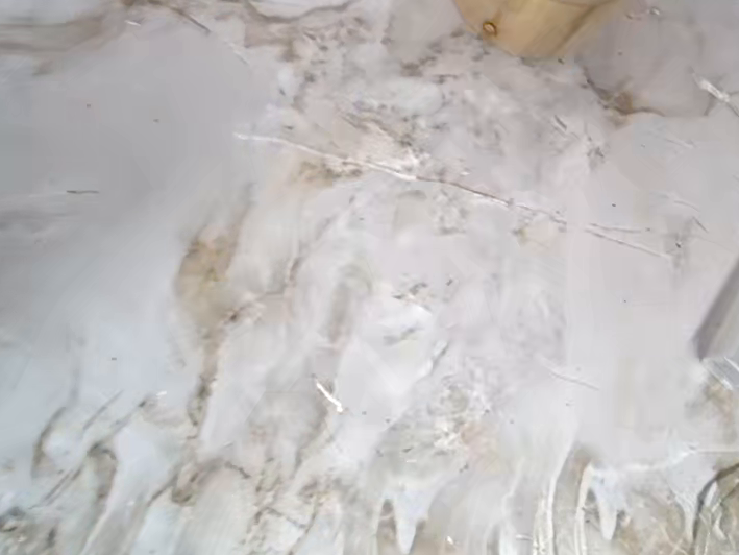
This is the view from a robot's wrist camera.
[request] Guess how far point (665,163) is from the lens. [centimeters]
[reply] Approximately 36.4 cm
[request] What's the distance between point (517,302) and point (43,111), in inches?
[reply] Approximately 8.9 in
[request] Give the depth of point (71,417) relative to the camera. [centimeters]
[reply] Approximately 28.8 cm
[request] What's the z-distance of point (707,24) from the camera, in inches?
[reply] Approximately 15.4 in
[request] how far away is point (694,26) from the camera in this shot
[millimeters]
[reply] Approximately 388 mm
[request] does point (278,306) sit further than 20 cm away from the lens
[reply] Yep
